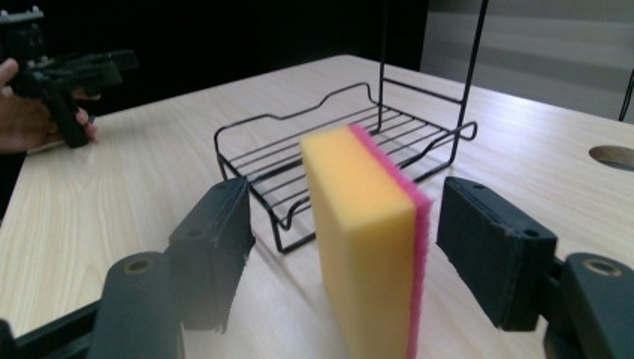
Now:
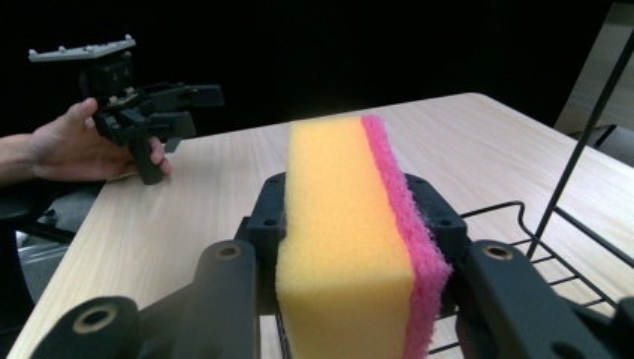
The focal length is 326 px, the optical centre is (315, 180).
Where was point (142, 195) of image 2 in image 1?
[73, 154]
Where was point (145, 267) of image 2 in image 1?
[99, 190]
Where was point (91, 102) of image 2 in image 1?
[13, 62]
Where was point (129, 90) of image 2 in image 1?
[44, 58]
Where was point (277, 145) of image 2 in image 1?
[192, 107]
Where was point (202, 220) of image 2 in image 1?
[140, 157]
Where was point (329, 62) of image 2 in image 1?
[222, 50]
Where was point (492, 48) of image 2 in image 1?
[355, 31]
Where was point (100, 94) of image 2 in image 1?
[19, 58]
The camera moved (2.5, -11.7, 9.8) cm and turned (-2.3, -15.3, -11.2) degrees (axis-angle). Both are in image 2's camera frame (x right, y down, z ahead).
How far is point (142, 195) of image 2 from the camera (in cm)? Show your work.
Match in image 1: (73, 154)
Lens distortion: small
Corrected for the turn = (73, 154) rotated by (2.3, 15.3, 11.2) degrees = (196, 113)
Parallax in y = 113 - 195 = -82 px
Pixels from centre = 113 - 180 = -67 px
Depth = (focal length · move down - pixels from centre · move ahead) / parallax = (326 · (-11.7) - (-67) · 9.8) / (-82) = (-3814.2 - (-656.6)) / (-82) = -3157.6 / (-82) = 38.5 cm
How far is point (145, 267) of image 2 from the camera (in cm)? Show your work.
Match in image 1: (99, 190)
Lens distortion: small
Corrected for the turn = (99, 190) rotated by (2.3, 15.3, 11.2) degrees = (210, 147)
Parallax in y = 147 - 267 = -120 px
Pixels from centre = 147 - 180 = -33 px
Depth = (focal length · move down - pixels from centre · move ahead) / parallax = (326 · (-11.7) - (-33) · 9.8) / (-120) = (-3814.2 - (-323.4)) / (-120) = -3490.8 / (-120) = 29.1 cm
